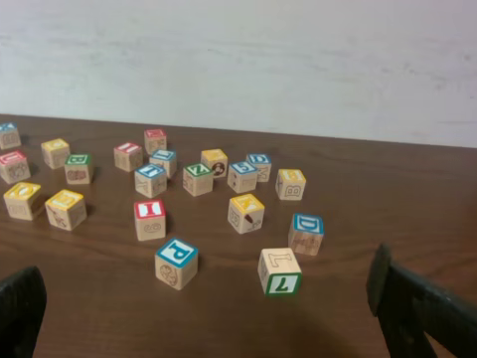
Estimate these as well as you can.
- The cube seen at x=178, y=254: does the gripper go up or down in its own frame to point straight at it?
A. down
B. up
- A.
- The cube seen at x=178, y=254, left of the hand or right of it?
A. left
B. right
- A.
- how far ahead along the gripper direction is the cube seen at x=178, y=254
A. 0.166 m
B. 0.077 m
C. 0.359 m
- A.
